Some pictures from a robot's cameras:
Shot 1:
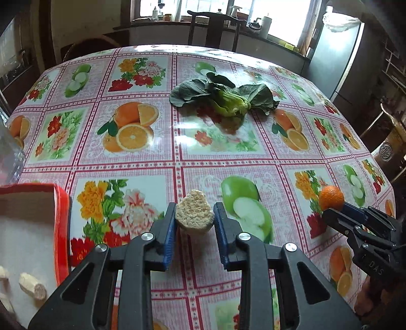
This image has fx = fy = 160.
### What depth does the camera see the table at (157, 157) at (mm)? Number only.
162

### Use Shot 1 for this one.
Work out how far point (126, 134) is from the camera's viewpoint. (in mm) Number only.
175

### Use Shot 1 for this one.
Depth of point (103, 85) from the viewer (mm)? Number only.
205

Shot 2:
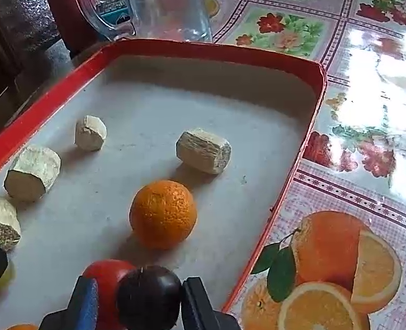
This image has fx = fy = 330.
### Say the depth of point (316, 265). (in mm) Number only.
154

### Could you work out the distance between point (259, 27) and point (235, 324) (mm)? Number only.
332

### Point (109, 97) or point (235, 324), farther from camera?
point (109, 97)

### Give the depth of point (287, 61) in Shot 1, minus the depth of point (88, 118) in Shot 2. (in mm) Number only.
859

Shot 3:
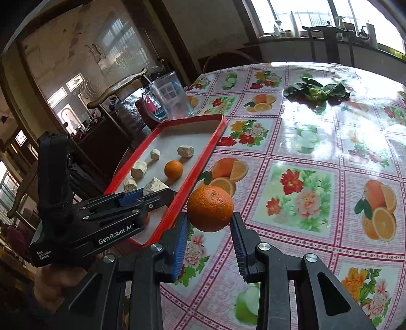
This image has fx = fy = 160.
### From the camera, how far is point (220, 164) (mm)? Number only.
277

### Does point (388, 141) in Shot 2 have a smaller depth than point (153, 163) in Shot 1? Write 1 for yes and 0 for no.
0

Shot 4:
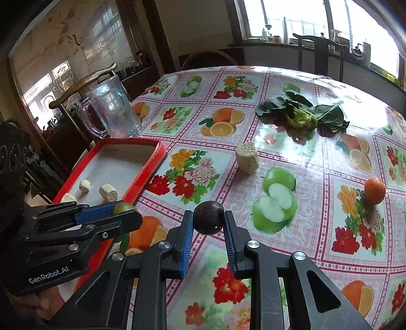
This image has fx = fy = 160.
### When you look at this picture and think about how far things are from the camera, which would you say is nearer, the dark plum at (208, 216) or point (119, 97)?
dark plum at (208, 216)

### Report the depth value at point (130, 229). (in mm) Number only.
118

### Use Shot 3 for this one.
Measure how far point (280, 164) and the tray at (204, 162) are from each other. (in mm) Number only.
125

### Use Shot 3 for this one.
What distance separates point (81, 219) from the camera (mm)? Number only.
110

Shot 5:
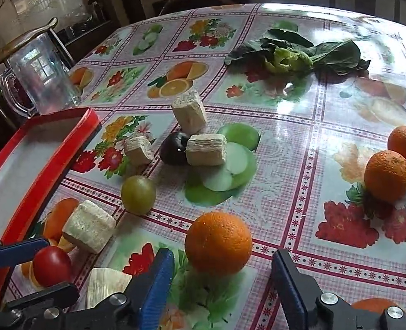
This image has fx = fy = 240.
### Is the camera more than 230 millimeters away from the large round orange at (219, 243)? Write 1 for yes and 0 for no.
0

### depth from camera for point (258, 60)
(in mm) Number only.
269

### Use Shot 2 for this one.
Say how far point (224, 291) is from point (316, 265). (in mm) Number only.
49

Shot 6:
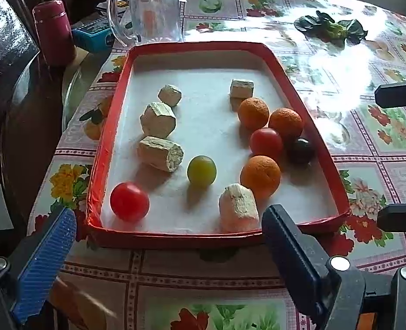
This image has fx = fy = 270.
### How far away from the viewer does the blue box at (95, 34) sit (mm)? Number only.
401

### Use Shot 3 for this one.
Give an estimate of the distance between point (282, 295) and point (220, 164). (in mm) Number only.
241

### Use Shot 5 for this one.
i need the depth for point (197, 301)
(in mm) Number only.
114

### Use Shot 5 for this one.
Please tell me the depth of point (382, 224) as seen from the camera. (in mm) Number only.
114

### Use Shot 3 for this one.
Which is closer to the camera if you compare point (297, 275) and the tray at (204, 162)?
point (297, 275)

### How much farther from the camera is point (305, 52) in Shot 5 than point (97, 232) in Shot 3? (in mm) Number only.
159

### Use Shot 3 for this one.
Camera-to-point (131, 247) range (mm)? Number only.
212

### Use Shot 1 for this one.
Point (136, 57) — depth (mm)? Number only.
235

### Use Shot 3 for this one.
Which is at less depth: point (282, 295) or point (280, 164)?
point (282, 295)

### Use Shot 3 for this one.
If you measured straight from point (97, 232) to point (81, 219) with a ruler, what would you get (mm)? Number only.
33

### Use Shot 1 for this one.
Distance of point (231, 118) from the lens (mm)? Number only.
213

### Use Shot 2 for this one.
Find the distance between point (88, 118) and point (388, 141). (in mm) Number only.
216

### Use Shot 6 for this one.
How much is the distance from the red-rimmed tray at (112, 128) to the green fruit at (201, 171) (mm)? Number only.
105

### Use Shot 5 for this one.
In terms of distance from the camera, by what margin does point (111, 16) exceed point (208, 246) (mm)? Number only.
1213

